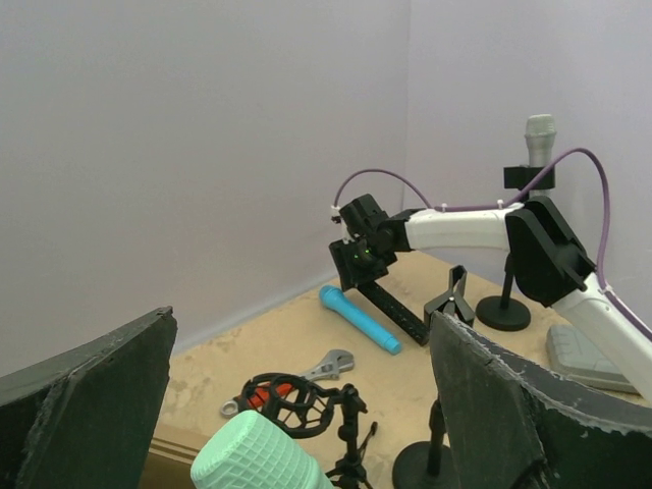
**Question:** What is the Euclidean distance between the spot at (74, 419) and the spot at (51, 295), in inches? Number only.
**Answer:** 29.1

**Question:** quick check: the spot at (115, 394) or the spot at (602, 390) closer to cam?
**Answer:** spot at (115, 394)

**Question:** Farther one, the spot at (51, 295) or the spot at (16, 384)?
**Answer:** spot at (51, 295)

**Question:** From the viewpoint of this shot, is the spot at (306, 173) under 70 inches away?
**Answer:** Yes.

